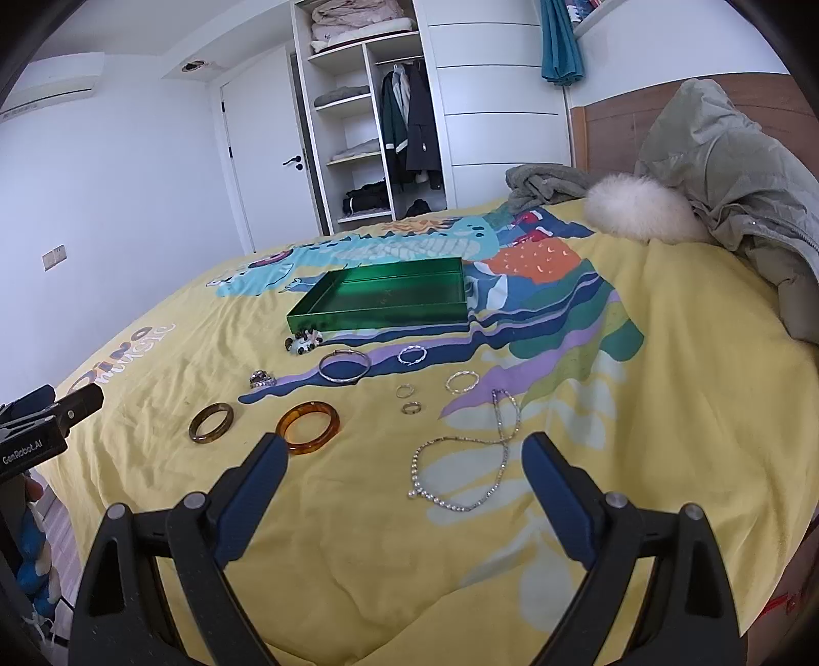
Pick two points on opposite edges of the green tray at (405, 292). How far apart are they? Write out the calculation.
Actual size ~ 31.2 cm
Edges: (301, 300), (464, 289)
Size in pixels = sqrt((464 - 301)**2 + (300 - 289)**2) = 163 px
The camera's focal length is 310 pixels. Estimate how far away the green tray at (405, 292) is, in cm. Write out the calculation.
Depth = focal length * actual size / size in pixels = 310 * 31.2 / 163 = 59.3 cm
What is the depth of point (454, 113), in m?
1.321
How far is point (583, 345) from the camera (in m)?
0.324
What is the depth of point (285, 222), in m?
2.251
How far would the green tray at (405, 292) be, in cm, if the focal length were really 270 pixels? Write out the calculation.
Depth = focal length * actual size / size in pixels = 270 * 31.2 / 163 = 51.7 cm
